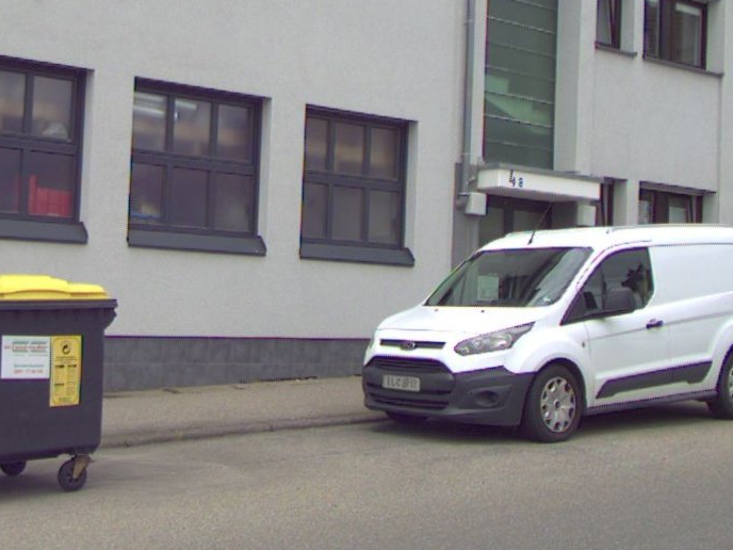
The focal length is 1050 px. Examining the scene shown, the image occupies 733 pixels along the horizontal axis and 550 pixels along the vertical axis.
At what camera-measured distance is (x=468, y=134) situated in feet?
48.2

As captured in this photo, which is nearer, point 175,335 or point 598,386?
point 598,386

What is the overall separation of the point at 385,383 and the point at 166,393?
238 centimetres

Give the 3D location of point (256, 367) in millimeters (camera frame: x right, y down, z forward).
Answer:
(-1311, 1052, 12477)

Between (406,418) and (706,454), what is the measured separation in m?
2.59

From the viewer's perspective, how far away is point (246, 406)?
9.87 metres

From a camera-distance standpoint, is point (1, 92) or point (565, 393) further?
point (1, 92)

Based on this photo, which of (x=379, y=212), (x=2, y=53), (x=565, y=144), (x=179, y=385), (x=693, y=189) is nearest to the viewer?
(x=2, y=53)

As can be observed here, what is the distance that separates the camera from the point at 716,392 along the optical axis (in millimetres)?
10962

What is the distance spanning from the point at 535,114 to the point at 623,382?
7.14 metres

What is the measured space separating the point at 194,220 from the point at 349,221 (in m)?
2.36

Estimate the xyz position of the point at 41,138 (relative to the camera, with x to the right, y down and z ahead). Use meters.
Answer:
(-3.40, -1.39, 10.65)

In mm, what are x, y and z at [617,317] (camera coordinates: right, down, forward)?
(2102, 339, 9993)

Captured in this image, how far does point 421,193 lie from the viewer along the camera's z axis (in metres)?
14.2

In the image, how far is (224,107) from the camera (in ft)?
42.2

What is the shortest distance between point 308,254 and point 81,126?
338cm

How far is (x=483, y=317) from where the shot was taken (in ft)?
30.1

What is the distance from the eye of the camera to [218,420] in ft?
30.2

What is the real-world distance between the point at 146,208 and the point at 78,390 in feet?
18.0

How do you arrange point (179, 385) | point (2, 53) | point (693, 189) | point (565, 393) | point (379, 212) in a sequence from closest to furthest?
1. point (565, 393)
2. point (2, 53)
3. point (179, 385)
4. point (379, 212)
5. point (693, 189)

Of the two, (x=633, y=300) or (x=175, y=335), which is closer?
(x=633, y=300)

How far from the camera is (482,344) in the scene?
356 inches

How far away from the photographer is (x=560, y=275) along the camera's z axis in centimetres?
971
